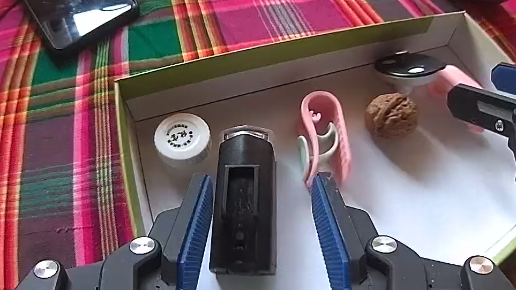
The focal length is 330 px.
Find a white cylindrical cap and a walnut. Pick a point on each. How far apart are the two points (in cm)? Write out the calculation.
White cylindrical cap: pixel (182, 137), depth ~ 15.1 cm
Walnut: pixel (390, 115), depth ~ 16.2 cm
Difference in the image plane ~ 10.4 cm
Depth difference = 16.2 - 15.1 = 1.1 cm
Total distance = sqrt(difference in the image plane**2 + depth difference**2) = sqrt(10.4**2 + 1.1**2) = 10.5 cm
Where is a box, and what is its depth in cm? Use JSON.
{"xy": [441, 190], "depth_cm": 15.9}
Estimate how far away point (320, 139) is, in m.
0.161
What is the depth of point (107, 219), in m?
0.141
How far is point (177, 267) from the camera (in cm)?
7.2
